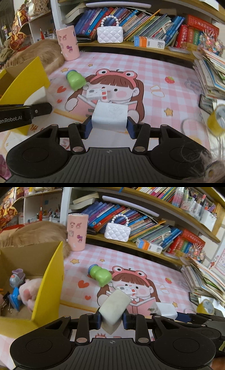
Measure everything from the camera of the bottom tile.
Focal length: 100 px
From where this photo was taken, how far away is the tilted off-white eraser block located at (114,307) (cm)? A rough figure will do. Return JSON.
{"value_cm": 12}
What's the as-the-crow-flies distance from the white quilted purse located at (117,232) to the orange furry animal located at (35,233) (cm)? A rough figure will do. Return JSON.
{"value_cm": 39}
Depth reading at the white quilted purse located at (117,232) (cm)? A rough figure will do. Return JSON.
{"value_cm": 48}
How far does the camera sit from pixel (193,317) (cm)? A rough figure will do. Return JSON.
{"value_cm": 16}
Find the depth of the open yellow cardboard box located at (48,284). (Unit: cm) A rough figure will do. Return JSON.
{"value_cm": 14}
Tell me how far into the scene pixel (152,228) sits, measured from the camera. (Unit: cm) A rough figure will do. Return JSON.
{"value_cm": 50}
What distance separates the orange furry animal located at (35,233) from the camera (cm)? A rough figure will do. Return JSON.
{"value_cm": 31}
